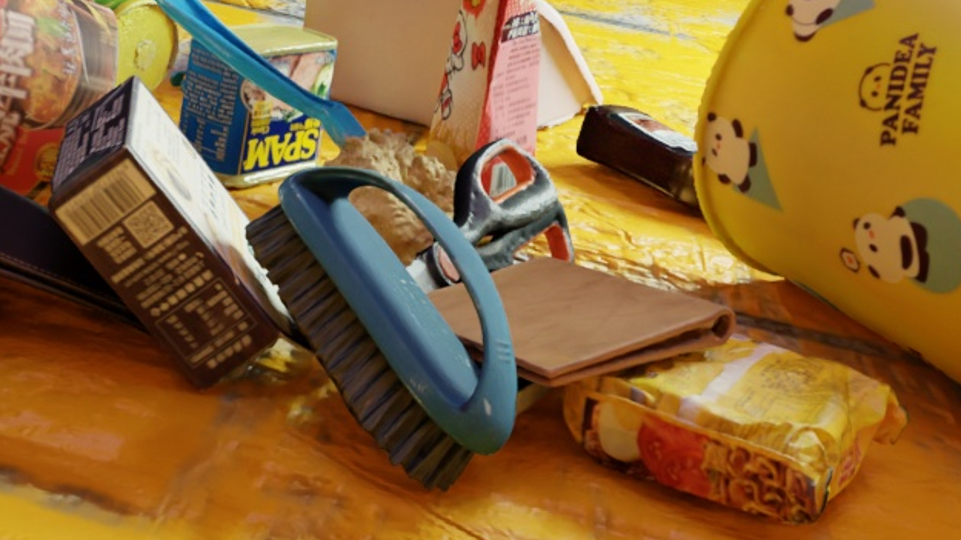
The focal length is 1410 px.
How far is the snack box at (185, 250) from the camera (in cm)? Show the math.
Edge pixels: (75, 119), (259, 356)
True size parallel to the image plane ≈ 12.9 cm
Apparent size = sqrt((259 - 75)^2 + (356 - 119)^2) = 300 px
Depth = focal length * true size / apparent size = 1410 * 12.9 / 300 = 60.6 cm
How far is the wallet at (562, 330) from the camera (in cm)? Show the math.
Edge pixels: (428, 295), (733, 328)
True size parallel to the image plane ≈ 12.9 cm
Apparent size = sqrt((733 - 428)^2 + (328 - 295)^2) = 307 px
Depth = focal length * true size / apparent size = 1410 * 12.9 / 307 = 59.2 cm
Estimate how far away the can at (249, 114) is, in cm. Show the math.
Edge pixels: (255, 23), (255, 185)
True size parallel to the image plane ≈ 9.7 cm
Apparent size = 185 - 23 = 162 px
Depth = focal length * true size / apparent size = 1410 * 9.7 / 162 = 84.4 cm
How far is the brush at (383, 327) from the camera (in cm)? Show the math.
Edge pixels: (311, 170), (491, 453)
True size parallel to the image plane ≈ 13.1 cm
Apparent size = sqrt((491 - 311)^2 + (453 - 170)^2) = 335 px
Depth = focal length * true size / apparent size = 1410 * 13.1 / 335 = 55.1 cm
